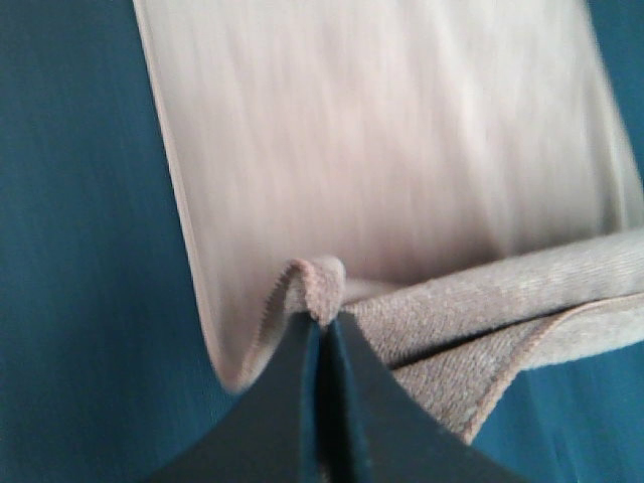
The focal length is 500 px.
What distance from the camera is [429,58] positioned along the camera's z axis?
0.295m

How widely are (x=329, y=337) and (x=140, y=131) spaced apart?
6.18 inches

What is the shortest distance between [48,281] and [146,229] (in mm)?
41

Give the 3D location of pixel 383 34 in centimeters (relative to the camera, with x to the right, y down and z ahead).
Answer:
(3.6, -10.6, 28.6)

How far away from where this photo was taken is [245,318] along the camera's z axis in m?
0.222

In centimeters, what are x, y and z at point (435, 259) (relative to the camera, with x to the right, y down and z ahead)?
(6.1, 2.1, 26.5)

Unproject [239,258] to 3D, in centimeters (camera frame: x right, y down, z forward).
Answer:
(-3.7, 1.8, 22.7)

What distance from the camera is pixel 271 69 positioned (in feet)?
0.833

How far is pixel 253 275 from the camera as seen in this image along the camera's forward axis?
0.228m

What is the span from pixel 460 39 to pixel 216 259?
20.3cm

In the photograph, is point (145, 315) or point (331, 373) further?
point (145, 315)

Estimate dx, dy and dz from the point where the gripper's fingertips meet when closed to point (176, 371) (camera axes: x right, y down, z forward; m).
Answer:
(-0.059, 0.031, 0.085)

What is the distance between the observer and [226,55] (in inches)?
9.69

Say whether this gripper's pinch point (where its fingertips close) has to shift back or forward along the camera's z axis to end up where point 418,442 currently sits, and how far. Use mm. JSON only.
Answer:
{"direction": "back", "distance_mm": 53}

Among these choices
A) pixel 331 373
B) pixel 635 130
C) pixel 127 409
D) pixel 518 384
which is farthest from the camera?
pixel 635 130

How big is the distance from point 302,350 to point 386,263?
0.163 metres

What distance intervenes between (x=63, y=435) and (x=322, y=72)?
0.202 meters

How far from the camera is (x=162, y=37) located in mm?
235

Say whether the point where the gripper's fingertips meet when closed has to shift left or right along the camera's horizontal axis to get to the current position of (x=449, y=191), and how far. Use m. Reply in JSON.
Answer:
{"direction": "right", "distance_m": 0.072}

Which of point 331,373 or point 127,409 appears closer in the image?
point 331,373

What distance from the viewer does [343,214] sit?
251mm

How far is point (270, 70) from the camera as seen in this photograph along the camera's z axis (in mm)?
254

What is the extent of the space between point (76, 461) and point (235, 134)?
150 mm

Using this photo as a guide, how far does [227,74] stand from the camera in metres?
0.244

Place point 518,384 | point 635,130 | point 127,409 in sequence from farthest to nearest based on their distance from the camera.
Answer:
point 635,130, point 518,384, point 127,409

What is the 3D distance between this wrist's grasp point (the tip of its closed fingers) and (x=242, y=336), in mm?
107
